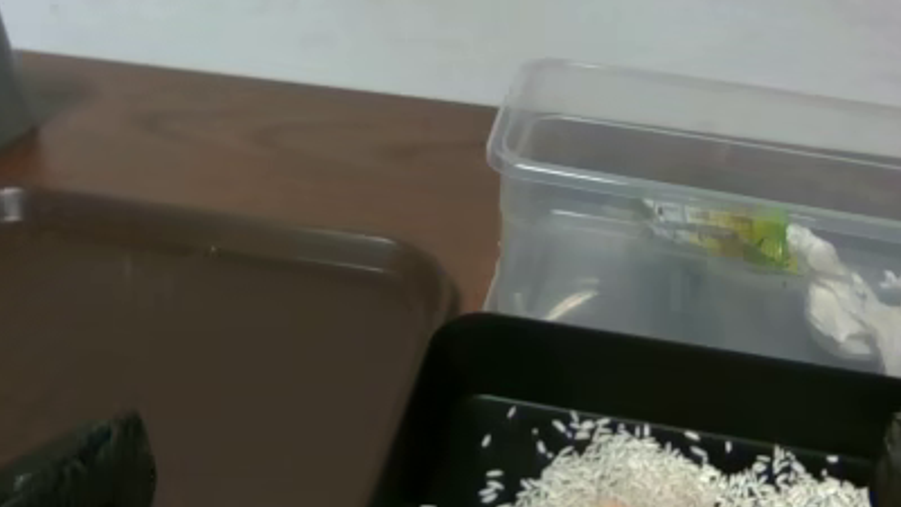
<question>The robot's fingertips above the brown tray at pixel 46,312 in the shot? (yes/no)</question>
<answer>no</answer>
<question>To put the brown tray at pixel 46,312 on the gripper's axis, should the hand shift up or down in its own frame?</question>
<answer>down</answer>
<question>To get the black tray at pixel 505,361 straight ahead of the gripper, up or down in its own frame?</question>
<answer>down</answer>
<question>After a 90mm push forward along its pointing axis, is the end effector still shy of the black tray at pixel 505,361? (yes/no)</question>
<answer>yes</answer>
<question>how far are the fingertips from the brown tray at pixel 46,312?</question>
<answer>about 34.2cm</answer>
